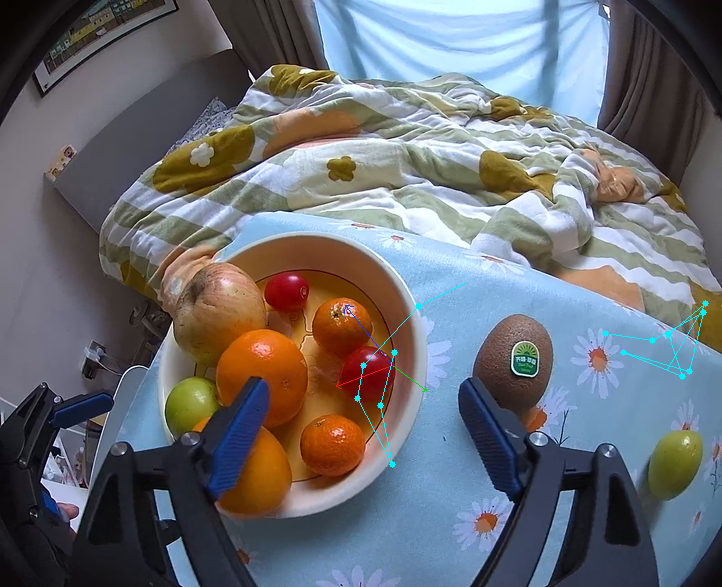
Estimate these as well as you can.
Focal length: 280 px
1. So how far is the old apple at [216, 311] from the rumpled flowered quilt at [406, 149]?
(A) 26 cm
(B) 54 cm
B
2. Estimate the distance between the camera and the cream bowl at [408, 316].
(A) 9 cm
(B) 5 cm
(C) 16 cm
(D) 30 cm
C
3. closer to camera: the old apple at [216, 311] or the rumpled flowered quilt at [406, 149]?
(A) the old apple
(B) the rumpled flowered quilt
A
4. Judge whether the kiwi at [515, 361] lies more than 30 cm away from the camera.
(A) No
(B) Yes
A
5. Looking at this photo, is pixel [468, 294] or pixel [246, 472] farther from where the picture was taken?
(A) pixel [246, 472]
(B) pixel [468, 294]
B
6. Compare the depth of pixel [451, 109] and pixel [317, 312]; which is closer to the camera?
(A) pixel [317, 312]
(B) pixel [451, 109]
A
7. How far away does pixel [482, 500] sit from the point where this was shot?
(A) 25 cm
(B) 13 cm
B
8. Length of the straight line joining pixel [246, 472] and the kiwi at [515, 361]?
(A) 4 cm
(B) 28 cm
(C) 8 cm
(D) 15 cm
D
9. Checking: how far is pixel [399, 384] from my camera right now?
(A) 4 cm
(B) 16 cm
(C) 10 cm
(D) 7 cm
B
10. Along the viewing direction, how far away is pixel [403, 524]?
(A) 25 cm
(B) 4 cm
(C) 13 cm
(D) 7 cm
C
